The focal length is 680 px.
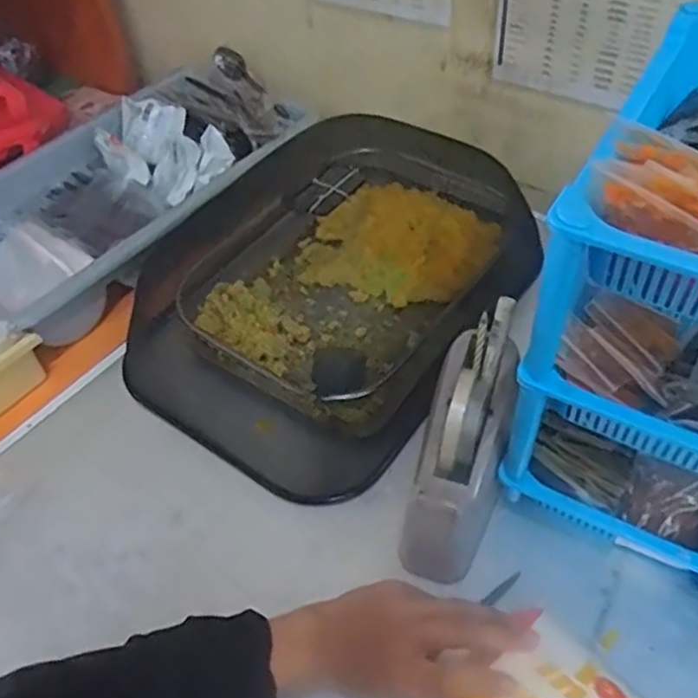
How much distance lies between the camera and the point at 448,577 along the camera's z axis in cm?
57.6

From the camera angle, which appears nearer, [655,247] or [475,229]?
[655,247]

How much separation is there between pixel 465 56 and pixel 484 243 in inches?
9.18

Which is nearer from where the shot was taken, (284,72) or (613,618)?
(613,618)

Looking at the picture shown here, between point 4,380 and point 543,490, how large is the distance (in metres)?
0.560

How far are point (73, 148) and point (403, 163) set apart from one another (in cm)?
45.3

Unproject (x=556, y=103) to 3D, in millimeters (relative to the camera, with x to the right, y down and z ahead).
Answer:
(244, -289, 798)

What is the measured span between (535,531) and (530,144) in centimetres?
48.4

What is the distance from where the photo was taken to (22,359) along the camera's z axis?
28.62 inches

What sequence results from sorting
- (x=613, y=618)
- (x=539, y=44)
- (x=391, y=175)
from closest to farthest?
1. (x=613, y=618)
2. (x=539, y=44)
3. (x=391, y=175)

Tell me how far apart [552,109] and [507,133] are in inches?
2.48

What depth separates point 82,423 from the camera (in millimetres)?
702

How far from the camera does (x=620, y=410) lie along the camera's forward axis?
1.512ft

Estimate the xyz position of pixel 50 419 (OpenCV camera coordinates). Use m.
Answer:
(-0.312, 0.074, 0.713)

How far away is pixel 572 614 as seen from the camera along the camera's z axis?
55.1cm

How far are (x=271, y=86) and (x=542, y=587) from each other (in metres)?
0.732

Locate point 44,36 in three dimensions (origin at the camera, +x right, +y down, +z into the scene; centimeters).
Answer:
(-48.9, -50.1, 109.7)

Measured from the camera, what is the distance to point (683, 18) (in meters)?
0.498

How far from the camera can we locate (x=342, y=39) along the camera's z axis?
89.7 centimetres

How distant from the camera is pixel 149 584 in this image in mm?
647

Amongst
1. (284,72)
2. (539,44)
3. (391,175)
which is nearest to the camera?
(539,44)

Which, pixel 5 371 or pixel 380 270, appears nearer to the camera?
pixel 5 371

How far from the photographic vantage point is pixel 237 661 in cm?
44.4
